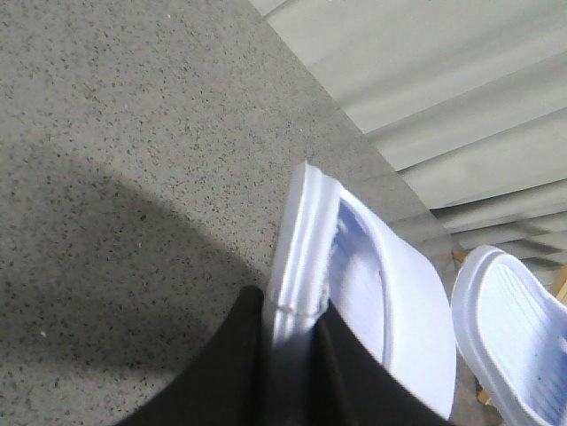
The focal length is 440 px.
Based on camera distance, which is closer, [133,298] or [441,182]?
[133,298]

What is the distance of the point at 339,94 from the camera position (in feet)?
2.05

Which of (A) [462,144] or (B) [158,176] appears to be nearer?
(B) [158,176]

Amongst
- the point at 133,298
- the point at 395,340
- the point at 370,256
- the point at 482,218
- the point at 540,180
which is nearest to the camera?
the point at 395,340

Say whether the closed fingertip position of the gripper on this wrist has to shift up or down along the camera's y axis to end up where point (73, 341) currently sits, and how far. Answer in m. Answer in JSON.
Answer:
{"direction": "down", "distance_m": 0.042}

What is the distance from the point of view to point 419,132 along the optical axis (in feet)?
2.27

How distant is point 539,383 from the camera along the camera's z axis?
0.26 m

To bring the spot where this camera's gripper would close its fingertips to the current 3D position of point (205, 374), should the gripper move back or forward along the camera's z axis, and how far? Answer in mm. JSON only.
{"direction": "back", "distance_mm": 43}

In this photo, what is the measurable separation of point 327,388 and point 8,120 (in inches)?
8.89

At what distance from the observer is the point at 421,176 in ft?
2.63

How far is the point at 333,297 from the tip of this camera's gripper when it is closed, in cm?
2.8

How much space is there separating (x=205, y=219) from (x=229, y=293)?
2.31 inches

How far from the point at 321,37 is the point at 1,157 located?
39.5 cm

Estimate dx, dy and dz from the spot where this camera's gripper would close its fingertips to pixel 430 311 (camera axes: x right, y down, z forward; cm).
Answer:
(4.5, 0.2, 1.7)

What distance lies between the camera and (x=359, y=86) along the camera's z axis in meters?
0.61

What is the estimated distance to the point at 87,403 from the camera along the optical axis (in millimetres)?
224

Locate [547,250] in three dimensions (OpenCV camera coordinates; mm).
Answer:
(617, 129, 1032)

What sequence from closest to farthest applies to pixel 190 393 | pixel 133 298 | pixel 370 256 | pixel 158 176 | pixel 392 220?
pixel 190 393 → pixel 370 256 → pixel 133 298 → pixel 158 176 → pixel 392 220

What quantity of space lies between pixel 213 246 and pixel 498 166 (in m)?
0.60

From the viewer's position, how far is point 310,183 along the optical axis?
0.344 feet

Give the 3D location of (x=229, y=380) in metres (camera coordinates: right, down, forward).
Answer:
(-0.009, 0.030, 0.072)

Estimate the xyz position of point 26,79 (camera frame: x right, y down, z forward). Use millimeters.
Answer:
(-142, -64, 243)

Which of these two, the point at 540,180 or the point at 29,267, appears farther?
the point at 540,180

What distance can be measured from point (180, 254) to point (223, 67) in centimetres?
19.1

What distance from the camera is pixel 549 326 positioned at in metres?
0.30

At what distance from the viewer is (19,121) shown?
0.766 feet

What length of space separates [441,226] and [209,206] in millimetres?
699
